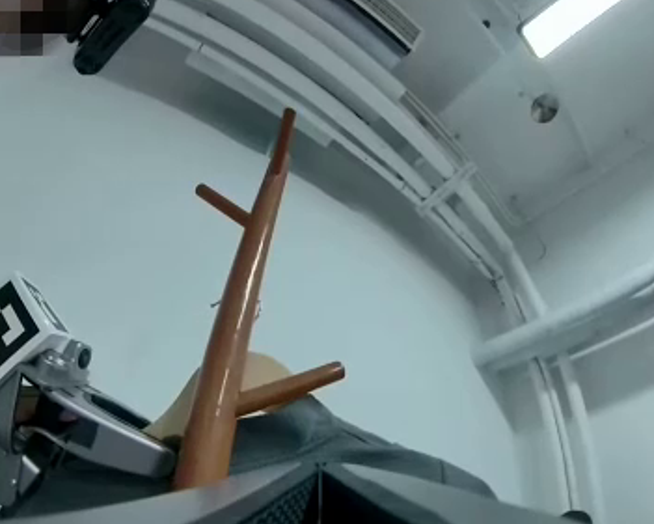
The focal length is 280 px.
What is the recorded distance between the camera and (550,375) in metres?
1.316

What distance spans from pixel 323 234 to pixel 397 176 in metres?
0.552

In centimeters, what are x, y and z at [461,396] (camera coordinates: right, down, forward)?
(68.4, 64.5, 121.9)

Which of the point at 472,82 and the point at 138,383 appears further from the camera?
the point at 472,82

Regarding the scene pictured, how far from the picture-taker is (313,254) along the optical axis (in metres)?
1.130

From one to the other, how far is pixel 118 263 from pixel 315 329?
61.5 centimetres

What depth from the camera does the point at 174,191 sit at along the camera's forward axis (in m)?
0.887

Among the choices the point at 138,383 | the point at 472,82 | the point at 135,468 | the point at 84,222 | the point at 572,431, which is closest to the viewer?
the point at 135,468

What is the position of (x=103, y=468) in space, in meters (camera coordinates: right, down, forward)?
(-0.150, 0.128, 0.122)

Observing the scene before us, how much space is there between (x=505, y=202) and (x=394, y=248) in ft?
3.709

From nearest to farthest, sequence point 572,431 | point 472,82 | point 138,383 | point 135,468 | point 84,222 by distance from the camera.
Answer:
point 135,468 < point 138,383 < point 84,222 < point 572,431 < point 472,82

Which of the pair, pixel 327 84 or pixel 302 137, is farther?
pixel 302 137

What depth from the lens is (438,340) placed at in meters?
1.355

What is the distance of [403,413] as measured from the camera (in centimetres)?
93.0

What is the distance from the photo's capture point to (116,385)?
0.468m

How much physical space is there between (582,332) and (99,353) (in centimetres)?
199.1

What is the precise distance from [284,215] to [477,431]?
1.389 meters

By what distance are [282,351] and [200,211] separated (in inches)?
20.94

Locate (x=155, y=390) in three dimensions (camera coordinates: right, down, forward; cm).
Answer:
(-38.1, 26.7, 51.3)

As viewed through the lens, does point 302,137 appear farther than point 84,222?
Yes

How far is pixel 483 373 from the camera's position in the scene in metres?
1.487

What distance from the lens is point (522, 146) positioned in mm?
1701

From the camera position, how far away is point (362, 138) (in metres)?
1.345
